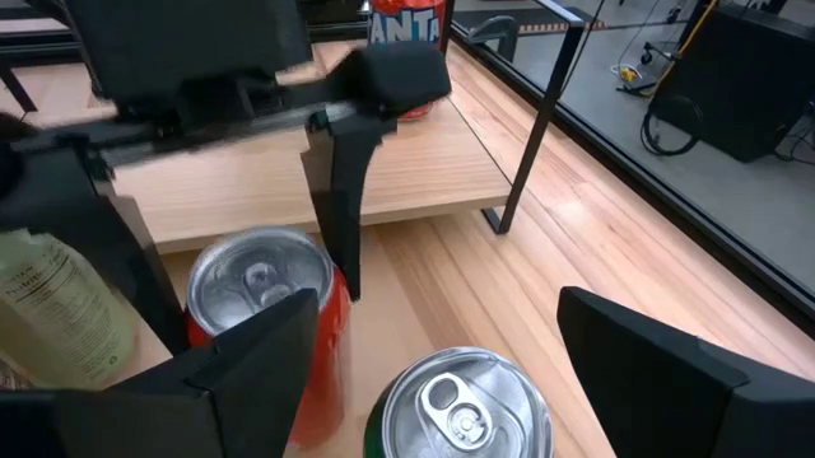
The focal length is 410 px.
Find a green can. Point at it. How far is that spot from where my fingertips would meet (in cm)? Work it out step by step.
Where the fingertips would meet: at (444, 302), depth ≈ 10.9 cm
Green can: at (461, 406), depth ≈ 13.0 cm
Ahead = object depth − fingertip depth = 13.0 − 10.9 = 2.1 cm
Right of the fingertips ≈ 0.7 cm
Down from the fingertips ≈ 3.6 cm
Straight-line distance = √(ahead² + right² + down²) = √(2.1² + 0.7² + 3.6²) = 4.2 cm
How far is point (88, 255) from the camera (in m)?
0.13
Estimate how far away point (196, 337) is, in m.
0.15
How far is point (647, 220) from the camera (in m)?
0.40
